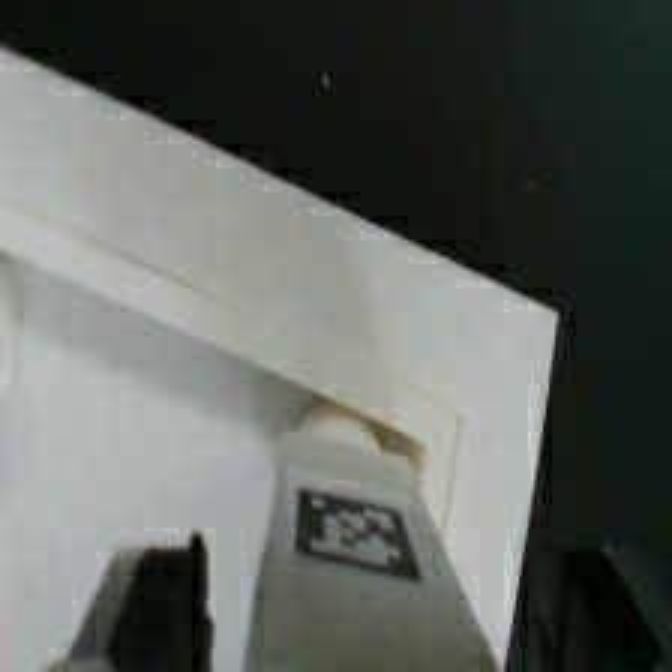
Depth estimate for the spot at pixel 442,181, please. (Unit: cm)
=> 14.6 cm
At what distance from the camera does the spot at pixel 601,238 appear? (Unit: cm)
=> 14.8 cm
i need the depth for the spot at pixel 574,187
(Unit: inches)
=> 5.8 in
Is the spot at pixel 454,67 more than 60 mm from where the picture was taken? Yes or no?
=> Yes
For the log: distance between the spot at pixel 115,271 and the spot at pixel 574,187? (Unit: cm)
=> 13.2 cm
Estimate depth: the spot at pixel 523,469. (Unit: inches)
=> 4.7 in
